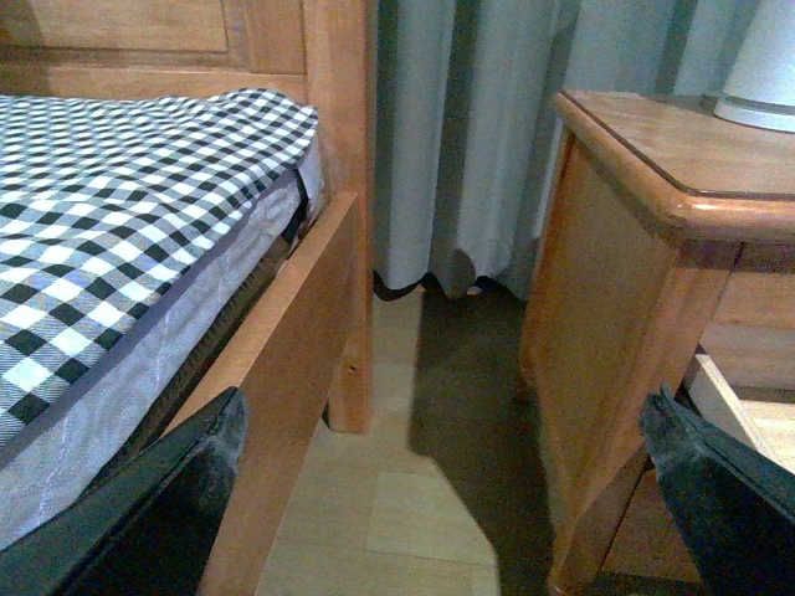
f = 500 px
Would a 0.3 m advance of the TCP along its approach vector fall short of the nightstand at 646,312? (Y/N) Answer: N
For the nightstand at 646,312, what's the left/right correction for the gripper? Answer: right 0.172 m
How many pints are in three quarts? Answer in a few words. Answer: Six pints
What is the depth gap between the gripper fingertips and the checked mattress at 126,224, along the approach direction only? Answer: 0.149 m
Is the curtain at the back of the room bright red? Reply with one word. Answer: No
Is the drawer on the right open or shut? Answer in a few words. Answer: It is open
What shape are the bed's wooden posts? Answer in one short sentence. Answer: The bedpost in view is straight and rectangular.
left or right of the gripper, the checked mattress at 126,224? Answer: left
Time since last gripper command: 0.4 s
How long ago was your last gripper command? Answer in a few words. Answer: 0.4 s ago
